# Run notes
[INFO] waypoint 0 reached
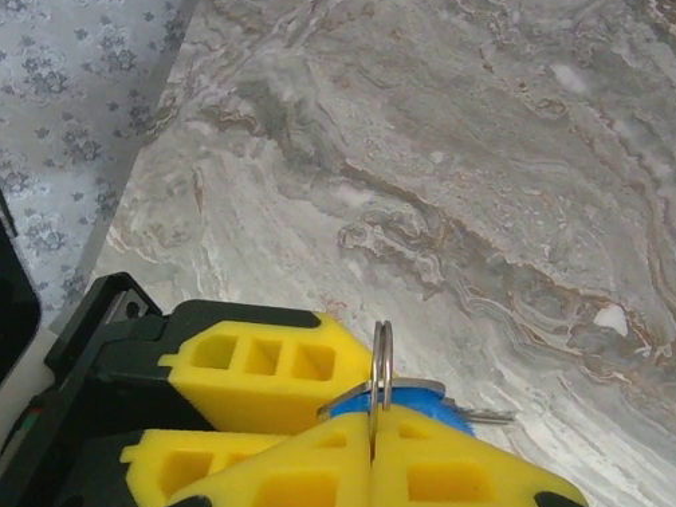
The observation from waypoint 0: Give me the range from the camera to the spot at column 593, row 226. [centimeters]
Around 35.5 cm
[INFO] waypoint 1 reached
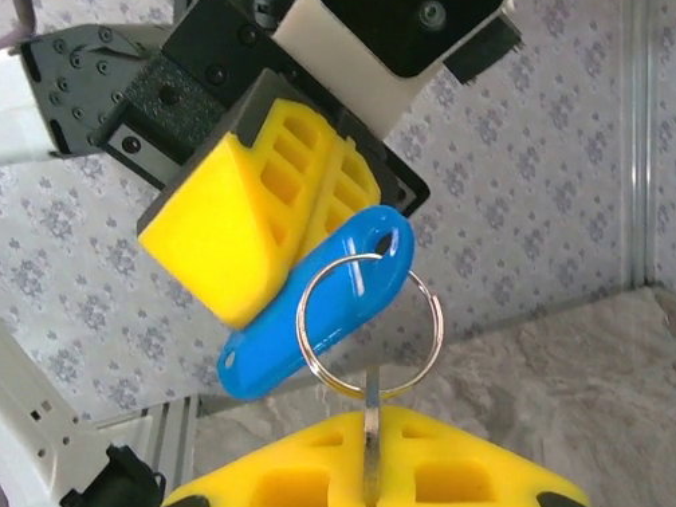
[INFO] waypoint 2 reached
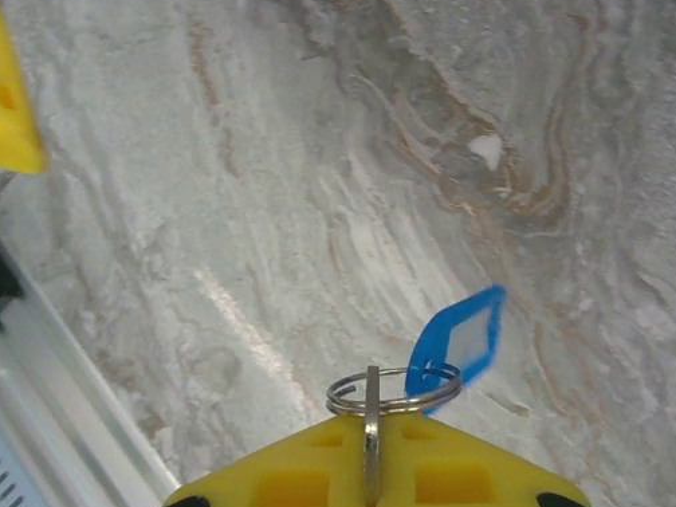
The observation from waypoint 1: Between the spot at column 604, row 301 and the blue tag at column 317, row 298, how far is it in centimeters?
Around 81.0 cm
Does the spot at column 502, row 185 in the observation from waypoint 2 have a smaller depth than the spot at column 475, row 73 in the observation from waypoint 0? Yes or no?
Yes
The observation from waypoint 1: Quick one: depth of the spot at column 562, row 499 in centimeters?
Around 6.1 cm
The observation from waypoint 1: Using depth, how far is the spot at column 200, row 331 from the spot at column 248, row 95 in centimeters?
Around 65.6 cm
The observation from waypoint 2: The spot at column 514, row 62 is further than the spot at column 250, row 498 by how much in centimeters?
Around 23.8 cm
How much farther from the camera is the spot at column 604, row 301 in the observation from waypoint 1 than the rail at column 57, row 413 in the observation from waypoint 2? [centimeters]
40.9 cm
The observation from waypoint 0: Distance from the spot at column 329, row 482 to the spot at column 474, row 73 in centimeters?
Around 40.5 cm
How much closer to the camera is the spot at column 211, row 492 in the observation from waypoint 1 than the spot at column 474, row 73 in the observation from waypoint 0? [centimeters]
35.1 cm
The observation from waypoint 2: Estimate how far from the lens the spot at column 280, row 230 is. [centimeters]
Around 34.1 cm
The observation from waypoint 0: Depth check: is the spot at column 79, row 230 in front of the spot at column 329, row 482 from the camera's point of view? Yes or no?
No
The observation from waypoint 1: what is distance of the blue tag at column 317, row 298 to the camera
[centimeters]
Around 9.8 cm
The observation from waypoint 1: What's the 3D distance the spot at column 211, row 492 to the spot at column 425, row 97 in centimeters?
Around 69.2 cm
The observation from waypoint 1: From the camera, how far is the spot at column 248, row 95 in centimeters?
Around 12.9 cm
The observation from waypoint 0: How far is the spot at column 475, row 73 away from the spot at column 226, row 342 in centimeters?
Around 35.8 cm
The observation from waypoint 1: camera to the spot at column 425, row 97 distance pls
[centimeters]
Around 70.1 cm
